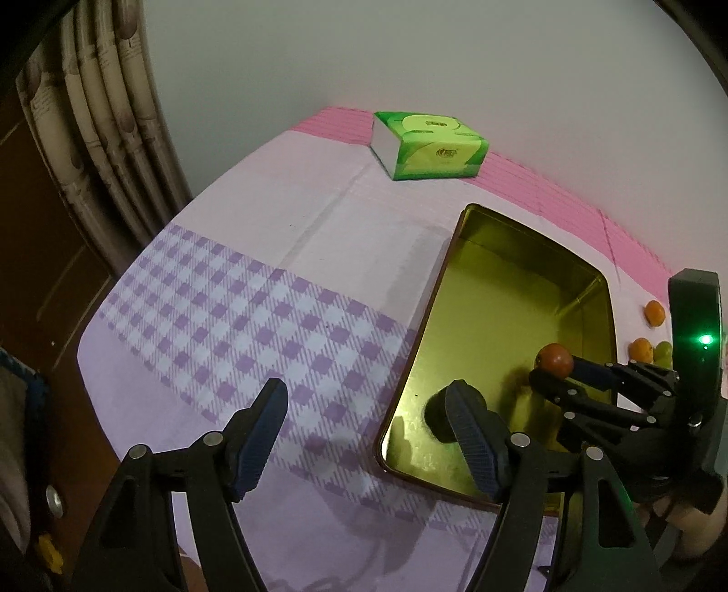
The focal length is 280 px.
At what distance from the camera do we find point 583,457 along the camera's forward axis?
59 millimetres

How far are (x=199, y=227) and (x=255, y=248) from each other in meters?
0.084

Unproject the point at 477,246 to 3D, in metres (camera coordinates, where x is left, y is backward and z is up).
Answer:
(-0.114, -0.265, 0.063)

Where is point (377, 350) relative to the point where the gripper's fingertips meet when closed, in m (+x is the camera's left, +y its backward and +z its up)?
(-0.009, -0.075, 0.003)

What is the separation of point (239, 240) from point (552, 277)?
12.80 inches

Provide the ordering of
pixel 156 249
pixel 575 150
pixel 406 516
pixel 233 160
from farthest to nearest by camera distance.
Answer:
pixel 233 160, pixel 575 150, pixel 156 249, pixel 406 516

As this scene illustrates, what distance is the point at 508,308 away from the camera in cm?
23.4

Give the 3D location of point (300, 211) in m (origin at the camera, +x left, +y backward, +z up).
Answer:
(0.069, -0.276, 0.101)

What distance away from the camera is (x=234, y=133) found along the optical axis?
585mm

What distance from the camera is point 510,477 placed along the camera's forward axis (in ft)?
0.198

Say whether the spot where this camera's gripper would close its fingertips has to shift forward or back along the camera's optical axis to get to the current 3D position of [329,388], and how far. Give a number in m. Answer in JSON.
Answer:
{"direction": "forward", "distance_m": 0.058}

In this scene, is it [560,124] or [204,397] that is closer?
[204,397]

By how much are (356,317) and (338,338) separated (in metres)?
0.023

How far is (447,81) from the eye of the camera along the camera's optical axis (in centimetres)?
33.5

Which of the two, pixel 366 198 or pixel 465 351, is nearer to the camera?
pixel 465 351

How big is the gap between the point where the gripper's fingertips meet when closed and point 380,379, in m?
0.067

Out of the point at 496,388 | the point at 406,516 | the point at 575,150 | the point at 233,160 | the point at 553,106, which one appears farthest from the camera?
the point at 233,160

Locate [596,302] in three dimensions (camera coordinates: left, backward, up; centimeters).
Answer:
(-23.8, -21.6, 0.6)

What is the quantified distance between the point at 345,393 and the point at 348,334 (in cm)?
4.6

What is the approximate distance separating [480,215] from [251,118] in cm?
61.9

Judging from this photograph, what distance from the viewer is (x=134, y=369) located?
0.573ft

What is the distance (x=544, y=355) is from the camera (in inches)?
7.42

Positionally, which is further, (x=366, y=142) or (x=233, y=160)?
(x=233, y=160)

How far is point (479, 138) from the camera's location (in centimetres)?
29.7

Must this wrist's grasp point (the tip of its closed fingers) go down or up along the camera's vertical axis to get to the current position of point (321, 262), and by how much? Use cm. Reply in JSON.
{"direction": "up", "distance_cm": 7.4}

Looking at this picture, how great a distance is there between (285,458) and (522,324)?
0.223 meters

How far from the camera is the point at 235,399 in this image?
0.178 m
